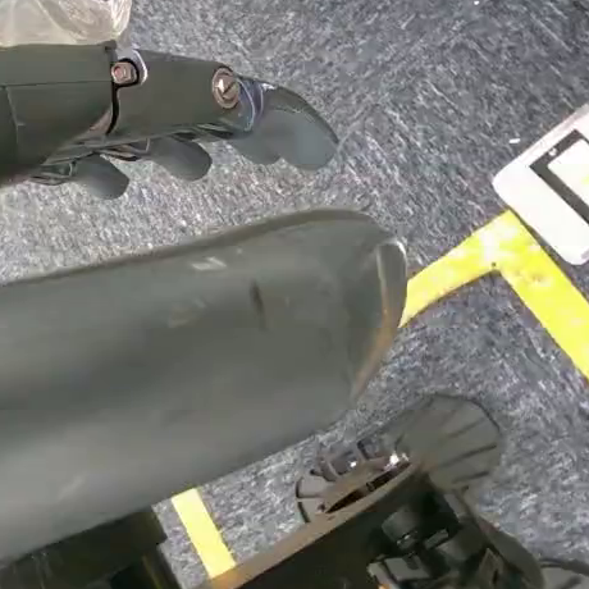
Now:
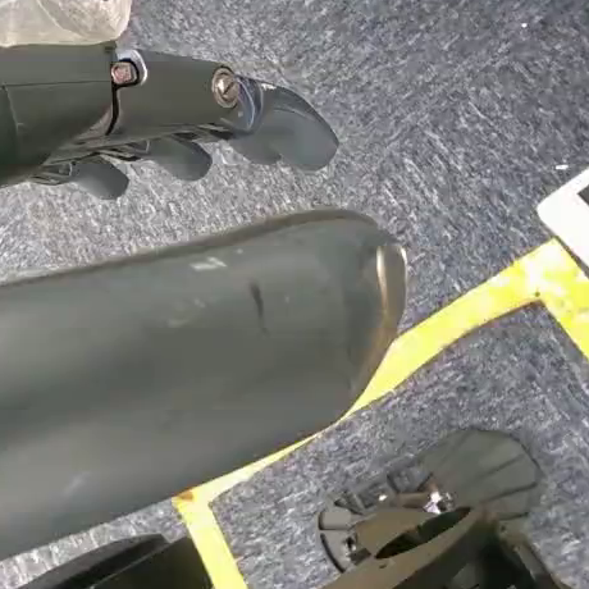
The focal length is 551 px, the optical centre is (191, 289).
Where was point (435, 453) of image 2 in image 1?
[403, 420]
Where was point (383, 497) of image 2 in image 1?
[354, 464]
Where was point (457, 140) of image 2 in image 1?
[417, 117]
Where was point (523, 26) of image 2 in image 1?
[475, 3]
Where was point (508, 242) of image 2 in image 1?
[467, 215]
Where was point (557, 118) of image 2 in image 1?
[509, 93]
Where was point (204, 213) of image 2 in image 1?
[175, 197]
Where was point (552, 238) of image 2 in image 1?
[507, 210]
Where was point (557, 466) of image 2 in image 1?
[515, 426]
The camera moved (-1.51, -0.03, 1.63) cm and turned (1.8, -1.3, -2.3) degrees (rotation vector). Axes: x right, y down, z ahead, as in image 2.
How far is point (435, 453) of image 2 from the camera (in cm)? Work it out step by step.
In image 1: (403, 420)
Lens distortion: small
Corrected for the turn = (403, 420) rotated by (-1.8, 1.3, 2.3) degrees = (413, 449)
Disparity in x = 413 - 435 = -22 px
Pixels from centre = 413 - 191 = 222 px
Depth = (focal length · move right - pixels from centre · move ahead) / disparity = (551 · (-1.51) - 222 · 1.63) / (-22) = (-832.01 - 361.86) / (-22) = -1193.87 / (-22) = 54.3 cm
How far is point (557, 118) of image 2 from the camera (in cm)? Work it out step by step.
In image 1: (509, 93)
Lens distortion: small
Corrected for the turn = (509, 93) rotated by (-1.8, 1.3, 2.3) degrees = (530, 123)
Disparity in x = 530 - 557 = -27 px
Pixels from centre = 530 - 191 = 339 px
Depth = (focal length · move right - pixels from centre · move ahead) / disparity = (551 · (-1.51) - 339 · 1.63) / (-27) = (-832.01 - 552.57) / (-27) = -1384.58 / (-27) = 51.3 cm
